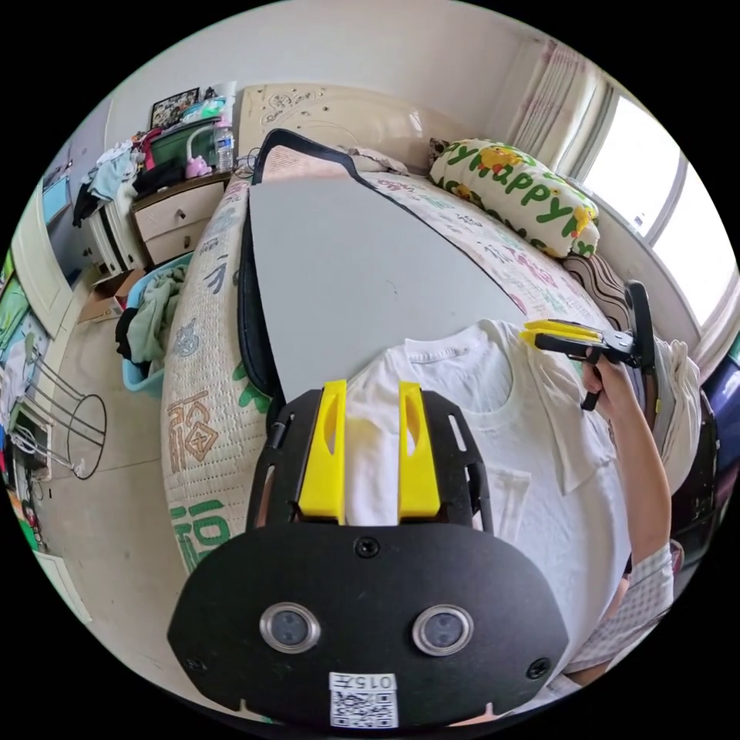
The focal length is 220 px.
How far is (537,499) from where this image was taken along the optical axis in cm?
18.8

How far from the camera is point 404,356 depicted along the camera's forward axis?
0.239 meters

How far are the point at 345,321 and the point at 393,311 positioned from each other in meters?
0.071

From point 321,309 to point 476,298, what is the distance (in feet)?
0.914

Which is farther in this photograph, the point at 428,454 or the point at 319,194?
the point at 319,194

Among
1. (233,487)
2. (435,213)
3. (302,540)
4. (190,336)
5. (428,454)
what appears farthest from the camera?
(435,213)

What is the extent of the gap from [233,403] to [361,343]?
0.158 m

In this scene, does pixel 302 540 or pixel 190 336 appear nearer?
pixel 302 540

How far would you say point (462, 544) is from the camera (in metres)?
0.044

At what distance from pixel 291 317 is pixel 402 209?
0.610 m

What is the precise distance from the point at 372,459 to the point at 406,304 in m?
0.221

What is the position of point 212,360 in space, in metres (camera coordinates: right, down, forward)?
(-0.197, -0.021, 0.220)

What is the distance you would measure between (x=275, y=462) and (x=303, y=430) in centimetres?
1.8

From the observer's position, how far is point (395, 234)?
43.7 centimetres

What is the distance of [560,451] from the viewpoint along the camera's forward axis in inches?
8.86

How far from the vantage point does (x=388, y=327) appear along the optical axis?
272mm

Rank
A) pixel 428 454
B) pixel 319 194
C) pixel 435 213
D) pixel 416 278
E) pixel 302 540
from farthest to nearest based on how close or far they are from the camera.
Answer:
pixel 435 213, pixel 319 194, pixel 416 278, pixel 428 454, pixel 302 540

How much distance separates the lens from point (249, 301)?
25.8 cm

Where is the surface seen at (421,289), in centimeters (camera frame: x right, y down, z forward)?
(7.8, -14.5, 33.3)

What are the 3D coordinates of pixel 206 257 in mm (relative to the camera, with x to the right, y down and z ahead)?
(-344, -248, 323)

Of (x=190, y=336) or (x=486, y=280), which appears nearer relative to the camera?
(x=190, y=336)

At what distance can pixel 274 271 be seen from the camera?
29.1 cm

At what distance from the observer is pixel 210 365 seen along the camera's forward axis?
0.216 m
